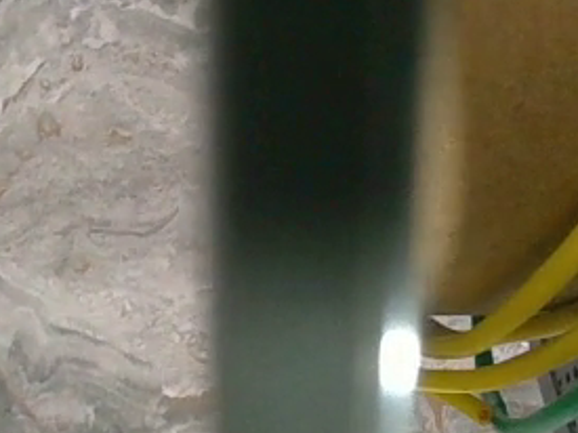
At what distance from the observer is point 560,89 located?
6.7 cm

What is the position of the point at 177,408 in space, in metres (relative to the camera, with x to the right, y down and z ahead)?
(-0.048, 0.083, 0.350)

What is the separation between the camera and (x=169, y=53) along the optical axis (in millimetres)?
386

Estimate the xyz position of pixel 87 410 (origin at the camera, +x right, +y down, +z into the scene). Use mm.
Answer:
(-92, 88, 366)

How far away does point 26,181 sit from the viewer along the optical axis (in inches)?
15.91

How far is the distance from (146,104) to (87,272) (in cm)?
8.3

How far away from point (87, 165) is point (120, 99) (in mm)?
35

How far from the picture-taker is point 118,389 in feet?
1.19

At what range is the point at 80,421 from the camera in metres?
0.37

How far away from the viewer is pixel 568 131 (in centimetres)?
6.9

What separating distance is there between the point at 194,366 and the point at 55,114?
0.482 ft

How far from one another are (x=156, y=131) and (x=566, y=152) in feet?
1.06

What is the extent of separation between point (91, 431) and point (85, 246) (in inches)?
3.36

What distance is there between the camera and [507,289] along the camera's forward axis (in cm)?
8.0

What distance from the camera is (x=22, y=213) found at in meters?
0.40

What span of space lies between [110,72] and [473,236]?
0.35 m

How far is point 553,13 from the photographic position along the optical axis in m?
0.07

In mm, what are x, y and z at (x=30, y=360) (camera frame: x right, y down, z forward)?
(-123, 68, 383)
